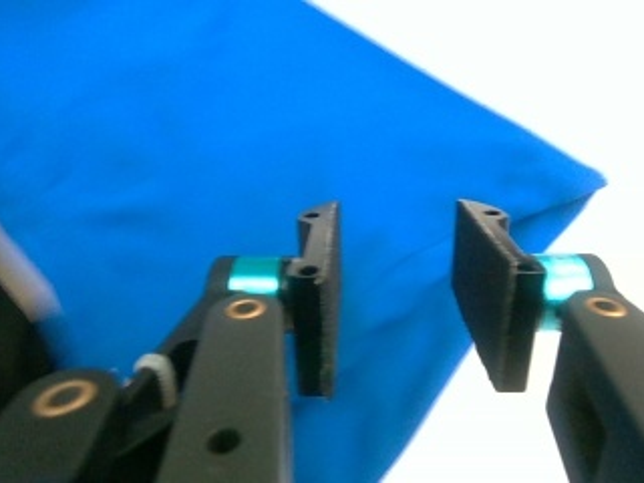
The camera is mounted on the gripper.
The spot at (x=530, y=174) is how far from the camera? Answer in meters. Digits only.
0.21

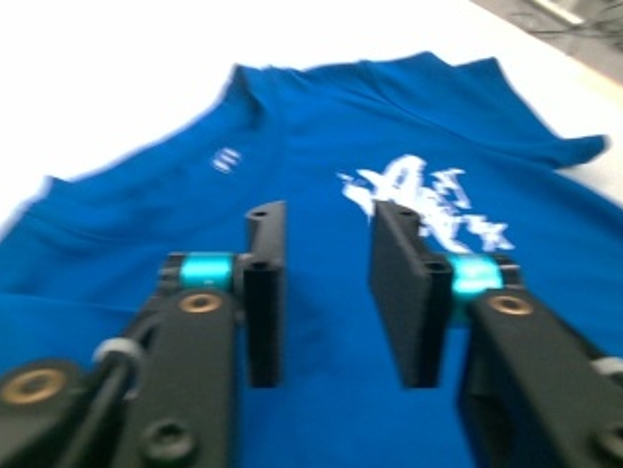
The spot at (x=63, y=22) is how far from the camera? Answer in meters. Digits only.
0.26

